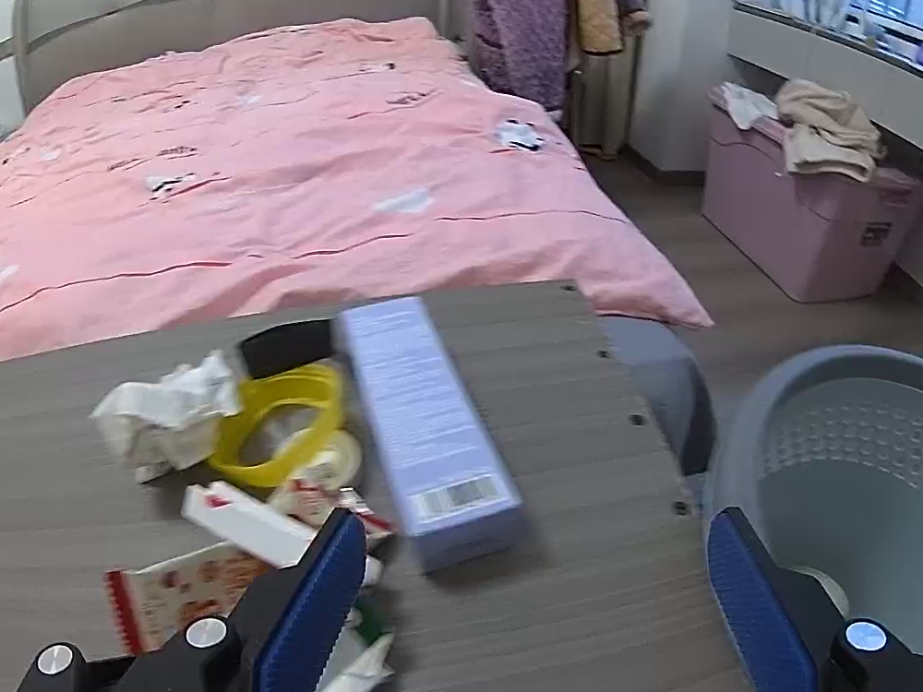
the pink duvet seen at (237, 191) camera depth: 674 mm
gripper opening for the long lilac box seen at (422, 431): 46 mm
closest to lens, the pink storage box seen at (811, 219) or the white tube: the white tube
